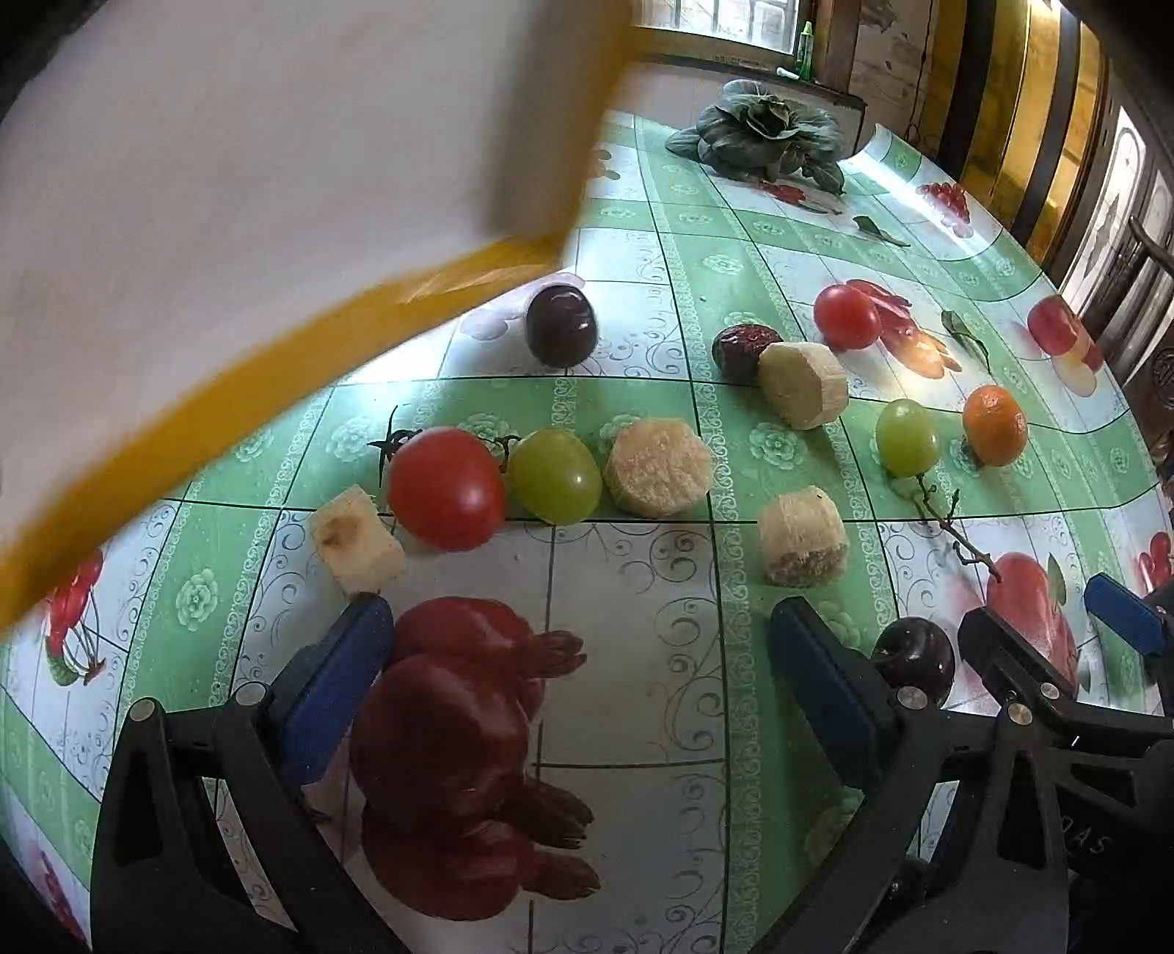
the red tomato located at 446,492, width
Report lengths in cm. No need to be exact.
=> Measured across, the red tomato located at 446,492 comes to 3 cm.
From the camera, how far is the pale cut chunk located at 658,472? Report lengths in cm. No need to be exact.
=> The estimated depth of the pale cut chunk located at 658,472 from the camera is 12 cm.
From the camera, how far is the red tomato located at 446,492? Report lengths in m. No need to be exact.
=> Along the camera's viewing axis, the red tomato located at 446,492 is 0.11 m out.
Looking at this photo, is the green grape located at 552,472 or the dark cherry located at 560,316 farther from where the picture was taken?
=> Out of the green grape located at 552,472 and the dark cherry located at 560,316, the one further from the camera is the dark cherry.
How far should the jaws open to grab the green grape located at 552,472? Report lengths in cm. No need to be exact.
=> A gripper closing on the green grape located at 552,472 needs an opening of about 2 cm.
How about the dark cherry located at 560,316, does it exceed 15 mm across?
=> yes
